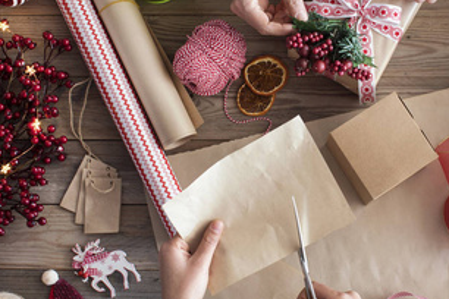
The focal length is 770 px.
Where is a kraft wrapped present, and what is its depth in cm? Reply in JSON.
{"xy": [364, 6], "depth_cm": 113.8}
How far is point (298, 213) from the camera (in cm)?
102.5
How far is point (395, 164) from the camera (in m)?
1.104
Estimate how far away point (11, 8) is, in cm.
118.7
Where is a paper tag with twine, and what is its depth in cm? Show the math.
Position in the image: (91, 183)
Endpoints: (77, 84), (100, 232)
Span in the image = √((100 − 77)² + (232 − 84)²) = 150 px
True span ≈ 22.8 cm
Distance = focal length × true span ÷ span in the image = 770 × 22.8 ÷ 150 = 117.0 cm
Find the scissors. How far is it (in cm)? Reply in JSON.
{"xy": [305, 270], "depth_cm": 98.9}
